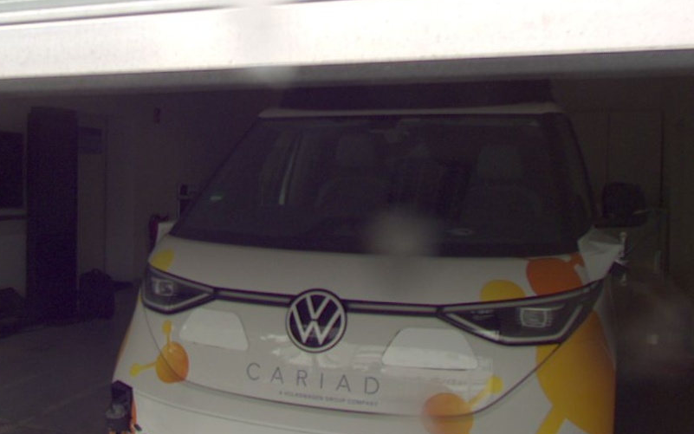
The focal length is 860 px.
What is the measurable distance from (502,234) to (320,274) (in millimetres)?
708

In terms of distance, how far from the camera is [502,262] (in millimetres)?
3092

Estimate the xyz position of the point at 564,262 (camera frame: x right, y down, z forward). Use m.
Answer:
(0.71, 0.15, 3.11)

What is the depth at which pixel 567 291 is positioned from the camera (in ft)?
10.0

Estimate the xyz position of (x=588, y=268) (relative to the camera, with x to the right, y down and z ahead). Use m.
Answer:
(0.79, 0.17, 3.14)

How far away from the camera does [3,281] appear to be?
8.05m

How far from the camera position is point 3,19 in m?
1.79

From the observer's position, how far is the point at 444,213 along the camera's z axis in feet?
11.2

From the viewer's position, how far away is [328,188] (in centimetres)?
524

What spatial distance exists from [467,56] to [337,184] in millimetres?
3711

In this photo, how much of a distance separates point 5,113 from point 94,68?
22 centimetres

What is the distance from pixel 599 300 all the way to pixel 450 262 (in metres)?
0.51

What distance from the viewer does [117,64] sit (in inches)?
70.5

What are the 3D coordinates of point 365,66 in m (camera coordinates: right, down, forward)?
(0.03, -0.25, 1.52)

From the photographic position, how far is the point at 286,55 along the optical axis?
1.69 m

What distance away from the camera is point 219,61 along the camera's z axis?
175 centimetres
